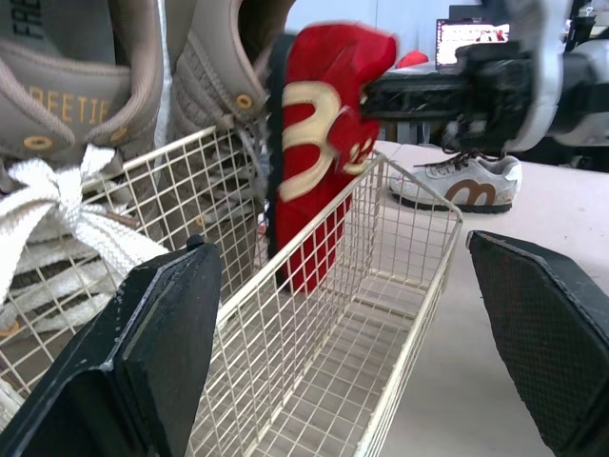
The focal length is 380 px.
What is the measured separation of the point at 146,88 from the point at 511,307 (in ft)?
0.537

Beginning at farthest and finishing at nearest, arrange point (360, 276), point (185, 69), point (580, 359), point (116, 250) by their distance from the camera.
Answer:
1. point (360, 276)
2. point (185, 69)
3. point (116, 250)
4. point (580, 359)

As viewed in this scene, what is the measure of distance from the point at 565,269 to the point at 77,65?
0.179 meters

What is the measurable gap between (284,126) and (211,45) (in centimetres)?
5.8

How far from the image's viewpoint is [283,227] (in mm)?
230

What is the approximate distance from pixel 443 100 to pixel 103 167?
0.177m

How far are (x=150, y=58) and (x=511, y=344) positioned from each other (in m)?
0.176

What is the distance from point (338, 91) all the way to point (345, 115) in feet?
0.043

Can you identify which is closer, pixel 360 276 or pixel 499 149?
pixel 499 149

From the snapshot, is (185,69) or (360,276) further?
(360,276)

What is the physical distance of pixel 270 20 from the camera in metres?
0.244

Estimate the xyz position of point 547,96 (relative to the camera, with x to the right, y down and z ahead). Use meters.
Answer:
(0.124, -0.066, 0.190)

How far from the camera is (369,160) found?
26.1cm

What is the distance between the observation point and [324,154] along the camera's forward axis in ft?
0.683

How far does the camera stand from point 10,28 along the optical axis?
0.153 meters

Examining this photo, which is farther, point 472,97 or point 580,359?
point 472,97

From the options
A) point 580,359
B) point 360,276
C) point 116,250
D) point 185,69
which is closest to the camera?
point 580,359

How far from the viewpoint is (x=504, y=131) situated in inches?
8.07

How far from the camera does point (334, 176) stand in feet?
0.734

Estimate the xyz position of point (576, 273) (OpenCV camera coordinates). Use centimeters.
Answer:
(5.1, 0.9, 6.9)

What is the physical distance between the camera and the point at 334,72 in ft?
0.630

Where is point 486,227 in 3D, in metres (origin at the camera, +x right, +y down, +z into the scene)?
(0.225, 0.003, 0.463)

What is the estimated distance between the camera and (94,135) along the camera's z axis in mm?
150
